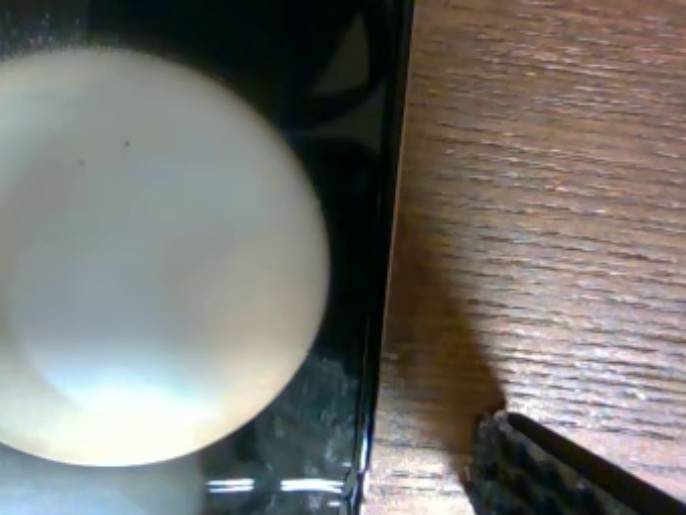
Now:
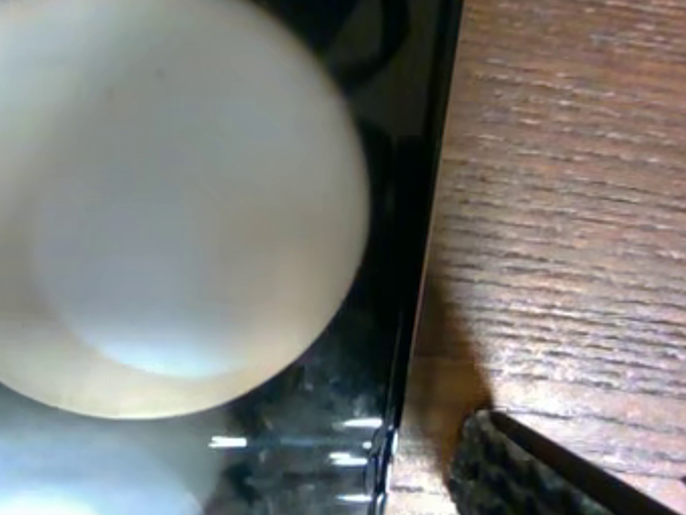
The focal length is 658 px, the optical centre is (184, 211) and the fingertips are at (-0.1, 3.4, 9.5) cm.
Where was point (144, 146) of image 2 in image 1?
[114, 210]
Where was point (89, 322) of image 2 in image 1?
[63, 371]
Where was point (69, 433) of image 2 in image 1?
[50, 481]
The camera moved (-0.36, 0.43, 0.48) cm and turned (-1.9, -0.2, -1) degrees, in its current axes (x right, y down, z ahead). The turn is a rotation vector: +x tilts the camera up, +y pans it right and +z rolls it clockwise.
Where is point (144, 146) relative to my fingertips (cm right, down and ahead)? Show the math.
In image 1: (114, 210)
Lens distortion: small
Without the rotation = (114, 210) rotated by (1.9, 0.2, 1) degrees = (116, 187)
Parallax in y = 187 - 146 = 41 px
Pixels from centre = 187 - 211 = -24 px
Depth = (focal length * move down - pixels from centre * move ahead) / parallax = (658 * 0.43 - (-24) * 0.48) / 41 = (282.94 - (-11.52)) / 41 = 294.46 / 41 = 7.2 cm
Right of the camera = (x - centre x) * depth / focal length = (144 - 184) * 7.2 / 658 = -0.4 cm
Down from the camera = (y - centre y) * depth / focal length = (146 - 211) * 7.2 / 658 = -0.7 cm
From the fingertips = (right, down, depth) - fingertips = (-0.4, -0.7, 7.2) - (-0.1, 3.4, 9.5) = (-0.3, -4.1, -2.3) cm
Would the fingertips close on that exact spot? no
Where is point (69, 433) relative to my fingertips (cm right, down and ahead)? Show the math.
In image 1: (50, 481)
Lens distortion: small, but the point shifts too little to triangulate reliably
Depth ≈ 9.4 cm
Right of the camera = (x - centre x) * depth / focal length = (69 - 184) * 9.4 / 658 = -1.6 cm
Down from the camera = (y - centre y) * depth / focal length = (433 - 211) * 9.4 / 658 = 3.2 cm
From the fingertips = (right, down, depth) - fingertips = (-1.6, 3.2, 9.4) - (-0.1, 3.4, 9.5) = (-1.5, -0.2, -0.1) cm
Would the fingertips close on that exact spot? yes
